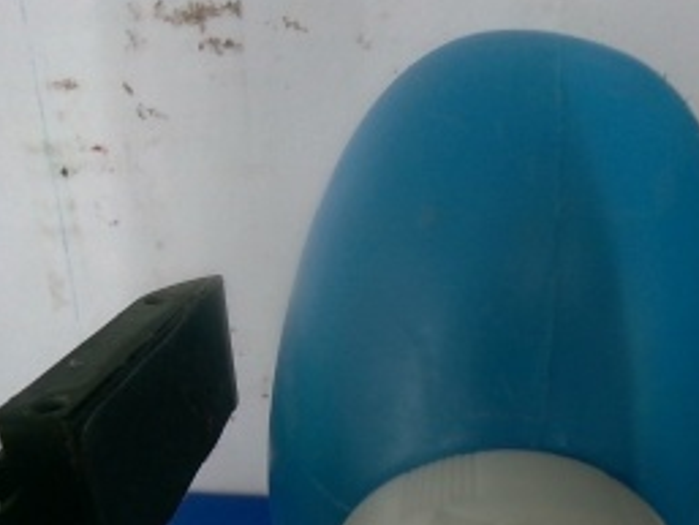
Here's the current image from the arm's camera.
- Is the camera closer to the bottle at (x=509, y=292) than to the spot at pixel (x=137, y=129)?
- yes
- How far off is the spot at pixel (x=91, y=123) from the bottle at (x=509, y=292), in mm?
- Best guess: 202 millimeters.
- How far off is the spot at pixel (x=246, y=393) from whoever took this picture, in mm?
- Close to 256 millimeters.
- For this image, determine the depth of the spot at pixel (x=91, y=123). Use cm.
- It's 22.9 centimeters away.
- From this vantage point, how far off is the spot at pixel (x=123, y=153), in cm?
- It's roughly 23.1 centimeters from the lens.
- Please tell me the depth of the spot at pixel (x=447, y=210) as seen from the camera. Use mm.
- Maybe 77 millimeters.
